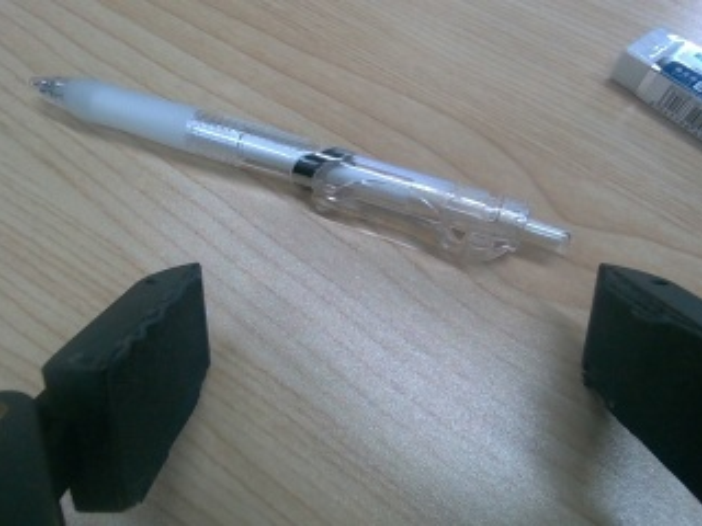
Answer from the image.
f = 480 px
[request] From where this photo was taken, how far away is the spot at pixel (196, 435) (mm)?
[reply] 96mm
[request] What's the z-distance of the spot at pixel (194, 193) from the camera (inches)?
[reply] 5in
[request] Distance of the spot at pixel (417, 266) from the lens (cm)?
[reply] 11cm
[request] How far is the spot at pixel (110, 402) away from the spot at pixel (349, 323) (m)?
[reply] 0.06m
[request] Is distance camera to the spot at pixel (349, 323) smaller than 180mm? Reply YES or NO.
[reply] YES
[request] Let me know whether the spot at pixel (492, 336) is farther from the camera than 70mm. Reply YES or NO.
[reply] YES
